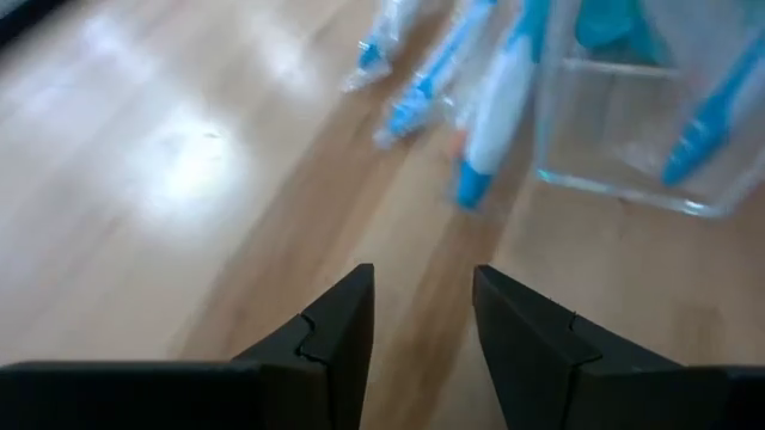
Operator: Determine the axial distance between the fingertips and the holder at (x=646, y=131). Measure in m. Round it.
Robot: 0.04 metres.
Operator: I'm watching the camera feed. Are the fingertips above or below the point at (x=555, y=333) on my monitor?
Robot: Above.
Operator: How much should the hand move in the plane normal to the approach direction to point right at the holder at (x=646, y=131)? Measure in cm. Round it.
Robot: 8 centimetres right, then 4 centimetres up.
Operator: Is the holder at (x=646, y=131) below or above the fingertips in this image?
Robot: Above.
